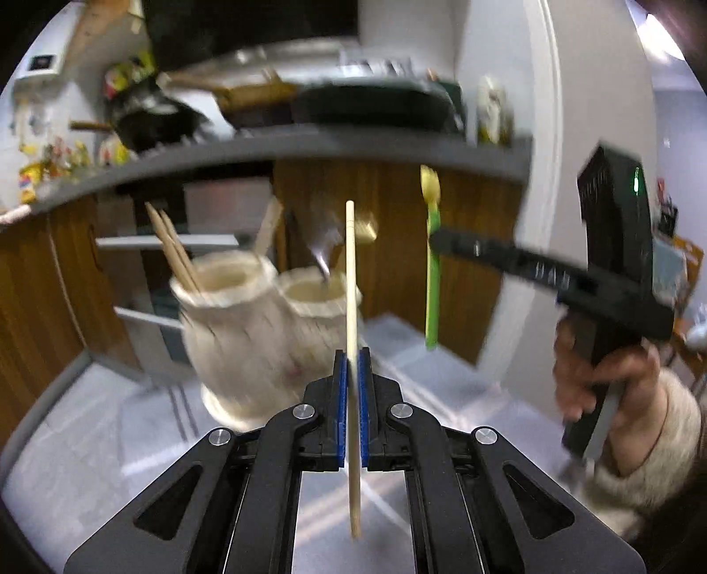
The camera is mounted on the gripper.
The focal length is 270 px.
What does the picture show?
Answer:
A black gripper holds a thin wooden stick in a kitchen, near a pale utensil holder and a hand holding a black handheld device.
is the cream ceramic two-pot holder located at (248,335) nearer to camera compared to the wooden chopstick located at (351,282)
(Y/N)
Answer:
N
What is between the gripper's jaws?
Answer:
A thin, light wooden stick is between the gripper's jaws.
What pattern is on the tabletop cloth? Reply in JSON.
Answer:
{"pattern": "striped"}
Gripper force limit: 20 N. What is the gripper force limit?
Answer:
The gripper force limit is 20 N.
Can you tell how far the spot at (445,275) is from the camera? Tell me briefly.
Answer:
About 47.6 centimeters.
